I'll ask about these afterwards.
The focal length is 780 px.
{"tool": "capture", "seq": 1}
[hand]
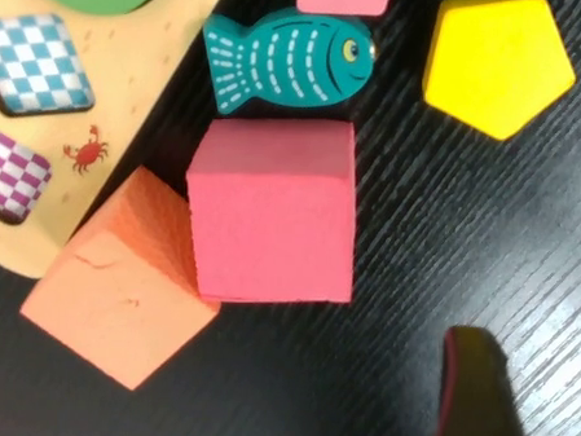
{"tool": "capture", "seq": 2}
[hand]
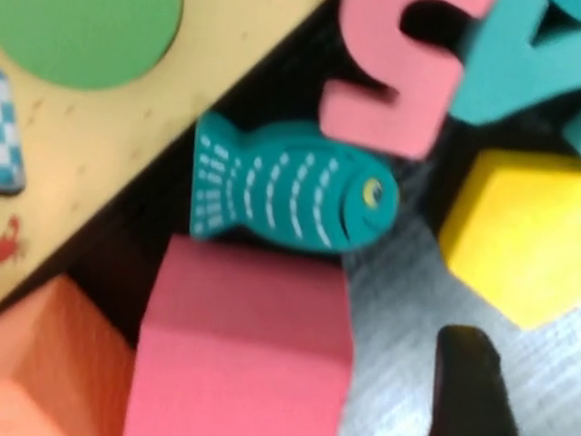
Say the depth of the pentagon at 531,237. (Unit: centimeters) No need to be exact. roughly 15cm
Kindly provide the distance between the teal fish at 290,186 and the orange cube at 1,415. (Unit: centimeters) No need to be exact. roughly 6cm
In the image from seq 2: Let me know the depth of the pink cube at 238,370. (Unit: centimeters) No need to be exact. roughly 14cm
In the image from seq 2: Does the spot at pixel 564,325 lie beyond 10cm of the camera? yes
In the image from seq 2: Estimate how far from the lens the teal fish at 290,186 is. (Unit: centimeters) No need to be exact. roughly 15cm
